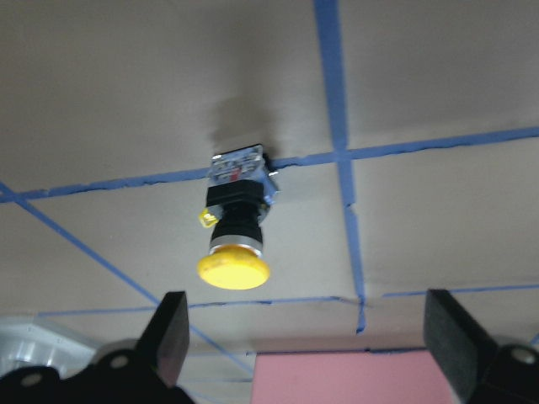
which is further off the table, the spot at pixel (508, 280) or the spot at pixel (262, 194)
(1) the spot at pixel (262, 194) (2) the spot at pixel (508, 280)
(1) the spot at pixel (262, 194)
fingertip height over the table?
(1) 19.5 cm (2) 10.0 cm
(2) 10.0 cm
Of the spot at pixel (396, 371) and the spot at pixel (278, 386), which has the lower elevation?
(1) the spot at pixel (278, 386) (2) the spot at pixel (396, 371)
(2) the spot at pixel (396, 371)
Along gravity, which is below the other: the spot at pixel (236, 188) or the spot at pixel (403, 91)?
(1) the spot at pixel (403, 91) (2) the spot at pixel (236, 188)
(1) the spot at pixel (403, 91)
